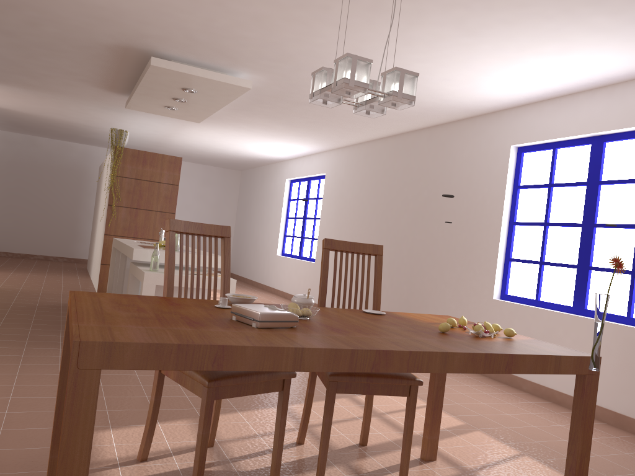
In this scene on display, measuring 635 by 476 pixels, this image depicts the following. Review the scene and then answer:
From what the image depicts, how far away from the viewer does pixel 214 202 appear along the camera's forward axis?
12.8m

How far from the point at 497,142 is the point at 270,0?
279 cm

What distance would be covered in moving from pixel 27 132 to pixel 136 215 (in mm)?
4831

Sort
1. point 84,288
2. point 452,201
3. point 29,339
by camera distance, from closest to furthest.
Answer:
point 29,339, point 452,201, point 84,288

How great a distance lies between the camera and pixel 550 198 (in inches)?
186

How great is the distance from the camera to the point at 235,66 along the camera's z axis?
16.0 ft

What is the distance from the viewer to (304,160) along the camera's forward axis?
958 cm

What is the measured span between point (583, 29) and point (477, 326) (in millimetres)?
2190

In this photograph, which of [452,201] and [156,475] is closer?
[156,475]

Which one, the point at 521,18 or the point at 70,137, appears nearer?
the point at 521,18

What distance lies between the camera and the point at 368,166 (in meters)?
7.48

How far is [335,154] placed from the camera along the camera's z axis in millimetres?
8454

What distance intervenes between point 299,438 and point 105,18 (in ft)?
10.8

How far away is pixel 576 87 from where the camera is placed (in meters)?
4.36

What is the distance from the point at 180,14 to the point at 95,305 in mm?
2690

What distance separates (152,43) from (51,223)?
8077 mm

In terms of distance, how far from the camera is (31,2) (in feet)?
12.9

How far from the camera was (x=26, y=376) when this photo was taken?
11.1 ft

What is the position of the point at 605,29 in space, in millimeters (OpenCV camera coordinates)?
(1714, -1241, 3271)

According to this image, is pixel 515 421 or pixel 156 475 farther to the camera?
pixel 515 421

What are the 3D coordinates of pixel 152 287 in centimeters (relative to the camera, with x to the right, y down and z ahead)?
(-128, 38, 427)

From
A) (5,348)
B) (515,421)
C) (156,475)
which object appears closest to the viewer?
(156,475)

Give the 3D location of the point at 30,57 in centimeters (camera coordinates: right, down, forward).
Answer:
(-282, -177, 540)
